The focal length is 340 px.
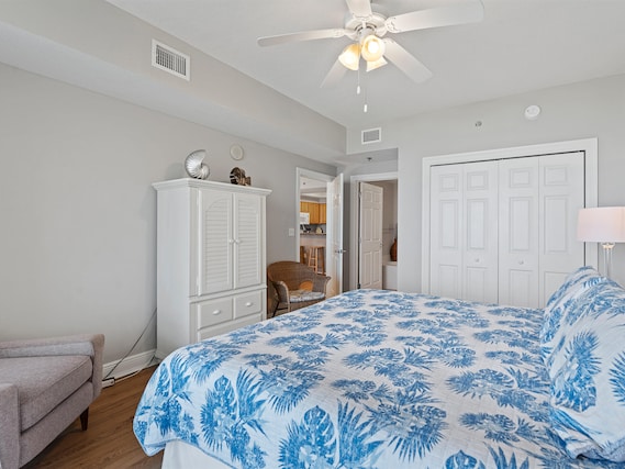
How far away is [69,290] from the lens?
2.64 metres

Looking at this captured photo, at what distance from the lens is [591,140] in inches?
123

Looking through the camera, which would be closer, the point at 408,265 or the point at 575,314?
the point at 575,314

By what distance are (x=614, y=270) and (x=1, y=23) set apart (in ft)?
15.9

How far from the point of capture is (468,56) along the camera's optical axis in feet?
9.05

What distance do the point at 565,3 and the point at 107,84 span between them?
10.6ft

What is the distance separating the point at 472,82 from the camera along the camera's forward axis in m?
3.24

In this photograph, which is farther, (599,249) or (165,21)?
(599,249)

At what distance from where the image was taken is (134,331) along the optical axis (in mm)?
3045

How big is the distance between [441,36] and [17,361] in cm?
342

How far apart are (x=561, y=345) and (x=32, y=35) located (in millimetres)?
2969

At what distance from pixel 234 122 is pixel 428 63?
6.27 ft

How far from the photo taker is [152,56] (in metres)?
2.50

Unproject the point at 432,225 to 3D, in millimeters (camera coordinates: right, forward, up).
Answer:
(1457, 4032, 106)

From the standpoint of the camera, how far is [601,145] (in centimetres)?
309

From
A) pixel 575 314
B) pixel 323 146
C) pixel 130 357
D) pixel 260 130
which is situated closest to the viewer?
pixel 575 314

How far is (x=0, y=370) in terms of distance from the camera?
180cm

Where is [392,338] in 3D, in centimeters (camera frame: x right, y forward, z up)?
(40, 164, -51)

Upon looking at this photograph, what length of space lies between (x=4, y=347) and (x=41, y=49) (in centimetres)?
178

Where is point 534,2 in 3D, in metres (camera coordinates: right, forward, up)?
(1.42, 2.10, 1.48)

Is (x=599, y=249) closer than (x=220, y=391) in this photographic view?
No

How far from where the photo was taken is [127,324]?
3.00m

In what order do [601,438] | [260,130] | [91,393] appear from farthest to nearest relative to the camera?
[260,130], [91,393], [601,438]
